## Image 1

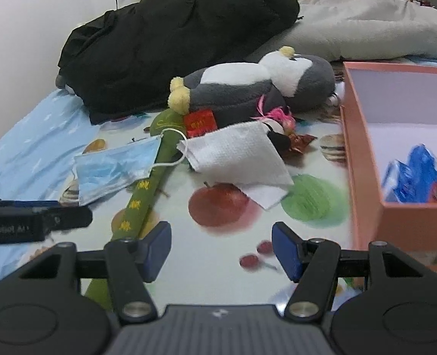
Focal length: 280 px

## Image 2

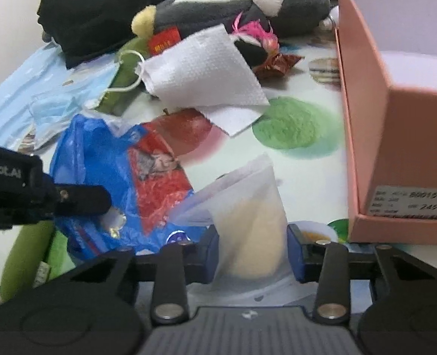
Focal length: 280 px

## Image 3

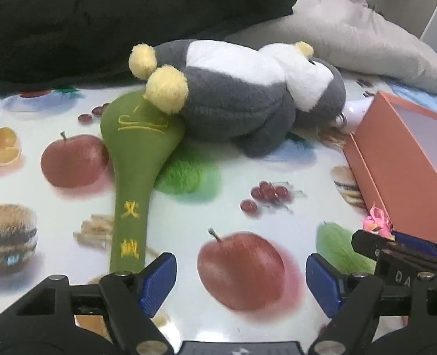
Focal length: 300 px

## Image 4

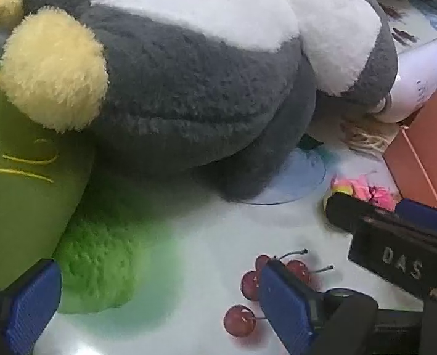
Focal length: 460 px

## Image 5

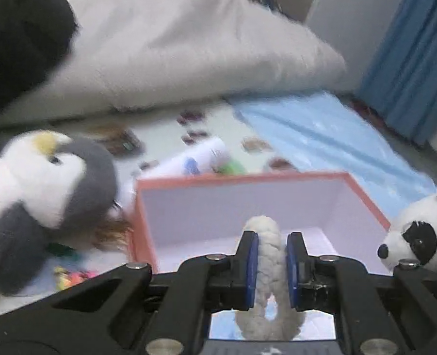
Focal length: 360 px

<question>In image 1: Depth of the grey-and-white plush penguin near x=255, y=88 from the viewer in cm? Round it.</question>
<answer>47 cm</answer>
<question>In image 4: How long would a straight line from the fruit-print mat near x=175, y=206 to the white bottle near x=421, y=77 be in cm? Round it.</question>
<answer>28 cm</answer>
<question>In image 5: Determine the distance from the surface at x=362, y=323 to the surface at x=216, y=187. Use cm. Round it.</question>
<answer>37 cm</answer>
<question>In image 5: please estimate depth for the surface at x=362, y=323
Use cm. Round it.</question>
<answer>7 cm</answer>
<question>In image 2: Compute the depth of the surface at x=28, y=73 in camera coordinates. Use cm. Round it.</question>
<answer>65 cm</answer>
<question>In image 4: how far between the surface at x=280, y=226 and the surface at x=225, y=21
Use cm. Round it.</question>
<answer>13 cm</answer>
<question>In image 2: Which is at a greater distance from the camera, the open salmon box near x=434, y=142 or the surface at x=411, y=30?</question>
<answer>the surface at x=411, y=30</answer>
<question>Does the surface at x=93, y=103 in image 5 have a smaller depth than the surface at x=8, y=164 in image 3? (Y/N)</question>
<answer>N</answer>
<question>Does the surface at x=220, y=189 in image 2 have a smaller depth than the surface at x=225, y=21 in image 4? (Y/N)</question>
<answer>Y</answer>
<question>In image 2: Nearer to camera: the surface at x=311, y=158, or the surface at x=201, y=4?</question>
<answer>the surface at x=311, y=158</answer>
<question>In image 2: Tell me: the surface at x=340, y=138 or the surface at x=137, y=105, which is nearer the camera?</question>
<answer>the surface at x=340, y=138</answer>
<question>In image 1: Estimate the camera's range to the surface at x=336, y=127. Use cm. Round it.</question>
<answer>48 cm</answer>
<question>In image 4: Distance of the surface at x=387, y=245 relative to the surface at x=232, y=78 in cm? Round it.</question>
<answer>10 cm</answer>
